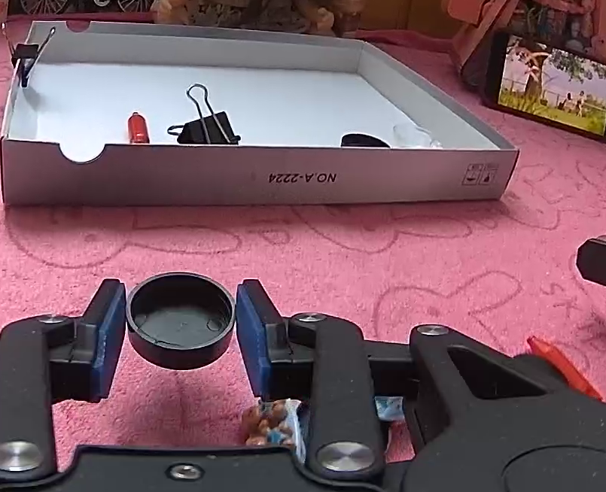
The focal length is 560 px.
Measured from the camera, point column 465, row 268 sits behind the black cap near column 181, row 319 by 12.8 cm.
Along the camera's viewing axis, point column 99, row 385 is 9.8 cm out.
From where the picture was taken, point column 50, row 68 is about 38.7 cm away.
